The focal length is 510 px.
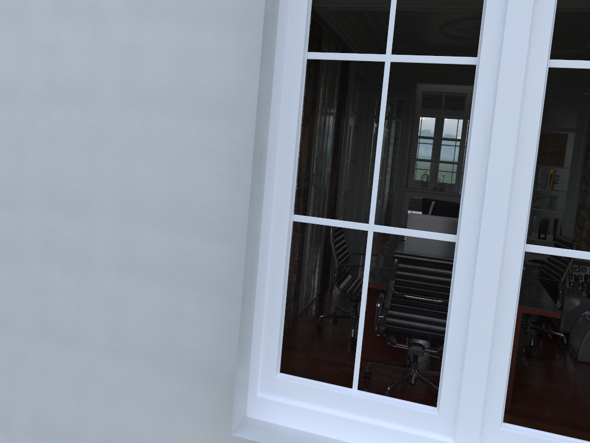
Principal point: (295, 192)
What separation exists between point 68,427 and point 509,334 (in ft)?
6.11

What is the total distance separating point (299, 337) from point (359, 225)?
3.00m

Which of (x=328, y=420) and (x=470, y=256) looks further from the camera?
(x=328, y=420)

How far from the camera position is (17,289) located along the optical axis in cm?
225

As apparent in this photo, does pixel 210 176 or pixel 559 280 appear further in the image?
pixel 559 280

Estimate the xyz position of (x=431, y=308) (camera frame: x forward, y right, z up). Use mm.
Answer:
(3362, 902, -763)

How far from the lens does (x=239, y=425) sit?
1743 millimetres

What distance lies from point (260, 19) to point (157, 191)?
0.76 metres

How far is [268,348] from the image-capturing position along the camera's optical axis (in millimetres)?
1781

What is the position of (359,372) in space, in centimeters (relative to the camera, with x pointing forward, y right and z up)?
(385, 49, -135)

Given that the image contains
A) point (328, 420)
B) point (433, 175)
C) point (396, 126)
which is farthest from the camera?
point (396, 126)

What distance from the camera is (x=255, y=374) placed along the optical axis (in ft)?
5.86

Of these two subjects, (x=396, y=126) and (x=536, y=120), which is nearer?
(x=536, y=120)

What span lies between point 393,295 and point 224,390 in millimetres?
1706

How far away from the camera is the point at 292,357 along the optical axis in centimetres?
401

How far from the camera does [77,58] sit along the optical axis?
6.85 feet

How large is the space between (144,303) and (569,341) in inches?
169

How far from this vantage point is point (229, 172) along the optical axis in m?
1.92

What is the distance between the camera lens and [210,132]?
193 cm

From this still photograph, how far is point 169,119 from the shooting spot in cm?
198

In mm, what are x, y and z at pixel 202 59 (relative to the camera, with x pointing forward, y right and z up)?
(1921, -348, 501)

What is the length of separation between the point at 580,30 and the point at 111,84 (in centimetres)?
467

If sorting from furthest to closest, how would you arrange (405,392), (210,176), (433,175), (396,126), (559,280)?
(396,126)
(433,175)
(559,280)
(405,392)
(210,176)
